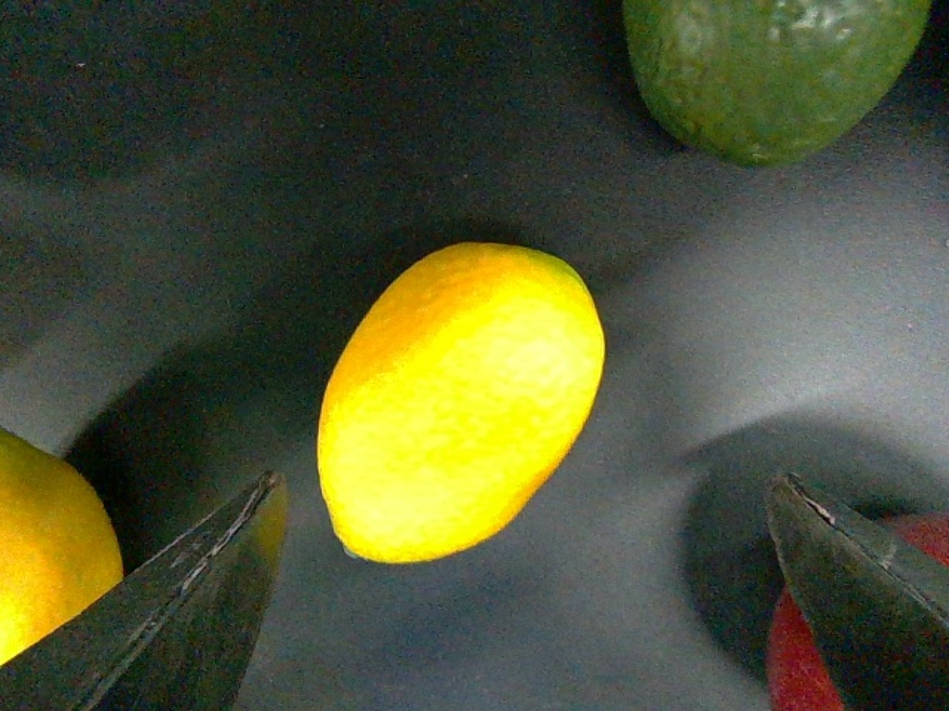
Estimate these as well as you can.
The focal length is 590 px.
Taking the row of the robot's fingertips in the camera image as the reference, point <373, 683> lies below it.
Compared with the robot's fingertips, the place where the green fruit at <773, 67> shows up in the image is higher.
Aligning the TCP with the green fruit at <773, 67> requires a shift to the right.
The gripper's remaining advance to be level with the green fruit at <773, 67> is 4.2 centimetres.
